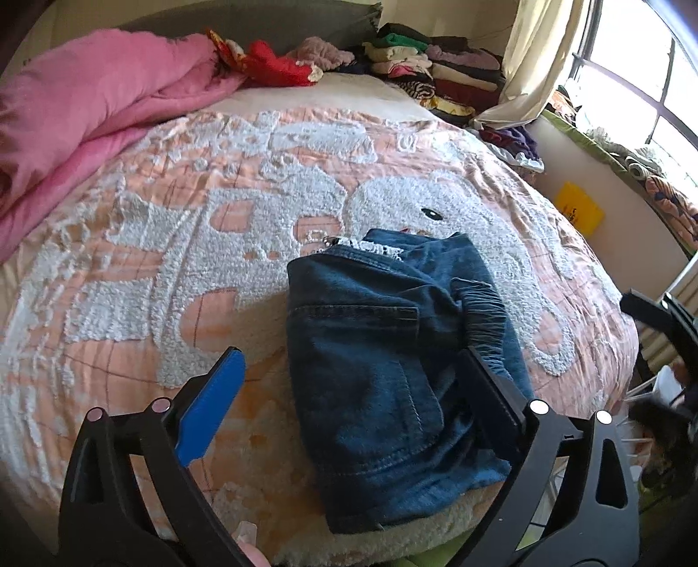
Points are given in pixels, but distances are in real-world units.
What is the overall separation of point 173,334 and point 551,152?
6.496ft

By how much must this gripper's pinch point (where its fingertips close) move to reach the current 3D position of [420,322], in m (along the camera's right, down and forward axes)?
(0.043, -0.009, 0.023)

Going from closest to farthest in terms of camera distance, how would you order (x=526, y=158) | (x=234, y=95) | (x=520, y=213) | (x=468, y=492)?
(x=468, y=492)
(x=520, y=213)
(x=234, y=95)
(x=526, y=158)

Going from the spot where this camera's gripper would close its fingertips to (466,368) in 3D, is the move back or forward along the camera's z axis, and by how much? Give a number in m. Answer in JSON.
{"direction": "back", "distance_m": 0.036}

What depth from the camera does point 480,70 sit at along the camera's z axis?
124.6cm

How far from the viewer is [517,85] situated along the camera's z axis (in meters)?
1.15

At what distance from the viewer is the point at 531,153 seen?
118.4 cm

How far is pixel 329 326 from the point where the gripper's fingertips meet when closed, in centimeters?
2.6

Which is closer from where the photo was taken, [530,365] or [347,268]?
[347,268]

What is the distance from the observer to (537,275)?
29.0 centimetres

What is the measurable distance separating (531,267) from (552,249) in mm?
102

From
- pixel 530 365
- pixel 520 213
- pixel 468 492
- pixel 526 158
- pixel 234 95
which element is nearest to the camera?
pixel 468 492

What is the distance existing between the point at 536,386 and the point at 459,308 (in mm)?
140

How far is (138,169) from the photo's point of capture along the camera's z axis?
0.29 m

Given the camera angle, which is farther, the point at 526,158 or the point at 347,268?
the point at 526,158

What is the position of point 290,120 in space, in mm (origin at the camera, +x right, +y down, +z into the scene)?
(-118, -326, 478)

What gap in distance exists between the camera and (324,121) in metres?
0.50

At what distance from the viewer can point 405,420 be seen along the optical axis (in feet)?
0.40

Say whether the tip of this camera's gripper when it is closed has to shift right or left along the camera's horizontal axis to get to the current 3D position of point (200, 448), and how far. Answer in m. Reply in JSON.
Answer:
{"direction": "left", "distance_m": 0.047}

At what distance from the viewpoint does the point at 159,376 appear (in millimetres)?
148

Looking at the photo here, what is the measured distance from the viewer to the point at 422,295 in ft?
0.53

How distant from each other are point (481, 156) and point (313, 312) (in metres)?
0.60

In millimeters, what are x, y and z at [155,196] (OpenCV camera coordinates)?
(-232, -99, 251)

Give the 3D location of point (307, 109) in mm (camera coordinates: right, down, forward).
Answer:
(-89, -371, 501)

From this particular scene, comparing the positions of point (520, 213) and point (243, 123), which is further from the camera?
point (243, 123)

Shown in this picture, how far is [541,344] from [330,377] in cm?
22.8

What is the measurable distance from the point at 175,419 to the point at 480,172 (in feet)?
1.90
